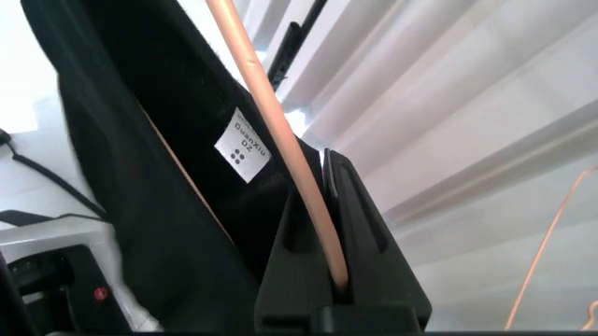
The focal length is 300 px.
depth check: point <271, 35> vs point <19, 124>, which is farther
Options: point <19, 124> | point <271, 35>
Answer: point <271, 35>
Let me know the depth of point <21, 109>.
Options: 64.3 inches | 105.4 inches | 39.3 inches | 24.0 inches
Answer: 39.3 inches
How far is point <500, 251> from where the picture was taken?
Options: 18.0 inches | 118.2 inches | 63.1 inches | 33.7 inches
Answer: 33.7 inches
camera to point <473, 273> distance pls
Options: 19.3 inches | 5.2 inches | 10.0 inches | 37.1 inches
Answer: 37.1 inches
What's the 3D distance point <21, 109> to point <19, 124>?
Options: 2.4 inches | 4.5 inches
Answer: 2.4 inches
